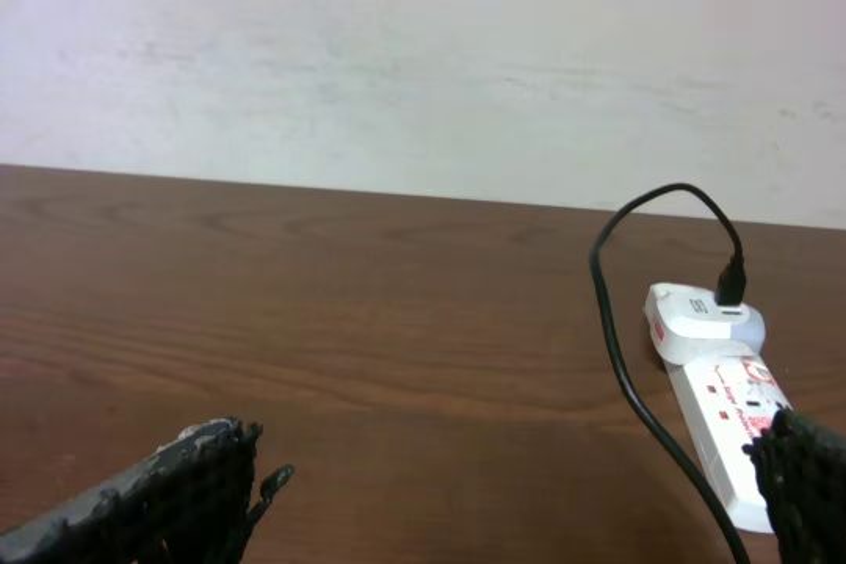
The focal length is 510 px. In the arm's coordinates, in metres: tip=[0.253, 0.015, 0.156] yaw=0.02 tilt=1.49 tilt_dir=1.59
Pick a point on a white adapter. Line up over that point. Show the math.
White adapter: pixel (708, 337)
Going straight down, the gripper lands: below the image
Gap right in the image ≈ 0.140 m
Gap up in the image ≈ 0.204 m
Image right, in the arm's axes = (cos(yaw), sin(yaw)) = (cos(0.02), sin(0.02)) = (1.000, 0.020)
Image up, in the arm's axes = (-sin(yaw), cos(yaw)) = (-0.020, 1.000)
Move = gap right × image right + gap up × image up = 0.140 × (1.000, 0.020) + 0.204 × (-0.020, 1.000) = (0.136, 0.207) m
New position = tip + move = (0.253, 0.015) + (0.136, 0.207) = (0.389, 0.222) m
Distance to move = √(0.136² + 0.207²) = 0.248 m
Lined up already (within 0.02 m)? 0.248 ≥ 0.02, so no
